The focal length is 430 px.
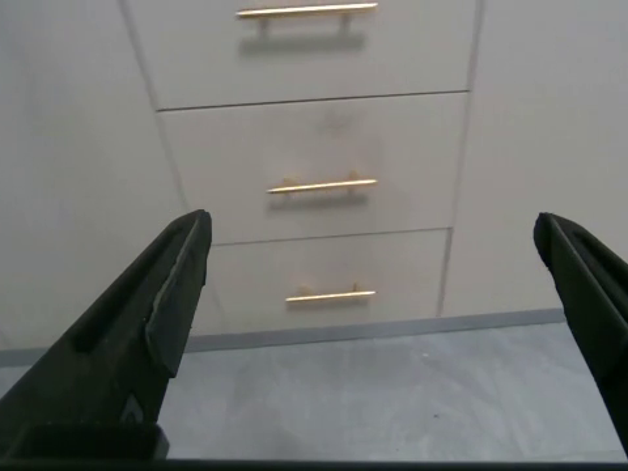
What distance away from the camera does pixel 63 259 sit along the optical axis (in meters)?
0.736

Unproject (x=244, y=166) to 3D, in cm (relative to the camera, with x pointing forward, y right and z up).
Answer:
(62.7, -9.9, 9.9)

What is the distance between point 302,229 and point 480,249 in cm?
32.0

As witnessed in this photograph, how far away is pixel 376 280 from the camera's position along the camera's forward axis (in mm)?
787

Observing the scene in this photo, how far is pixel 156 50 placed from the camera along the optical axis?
52.6 cm

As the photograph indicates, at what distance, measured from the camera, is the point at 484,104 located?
0.575 meters

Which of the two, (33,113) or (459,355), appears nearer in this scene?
(33,113)

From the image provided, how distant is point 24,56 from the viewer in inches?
20.87

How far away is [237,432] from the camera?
72.6cm

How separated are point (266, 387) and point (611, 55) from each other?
0.746 metres

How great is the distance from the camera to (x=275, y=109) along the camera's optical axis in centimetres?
57.3

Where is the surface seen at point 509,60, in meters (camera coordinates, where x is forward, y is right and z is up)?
(0.539, 0.255, 0.228)

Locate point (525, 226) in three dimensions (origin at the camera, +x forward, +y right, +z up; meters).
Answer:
(0.714, 0.365, 0.015)

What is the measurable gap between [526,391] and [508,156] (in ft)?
1.390

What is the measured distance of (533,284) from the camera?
0.813 metres

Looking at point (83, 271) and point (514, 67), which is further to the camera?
point (83, 271)

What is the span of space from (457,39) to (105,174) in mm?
514

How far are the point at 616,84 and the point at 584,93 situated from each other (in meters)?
0.046

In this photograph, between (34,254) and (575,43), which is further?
(34,254)

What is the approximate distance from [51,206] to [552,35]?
2.426 feet

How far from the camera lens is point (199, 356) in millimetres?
854
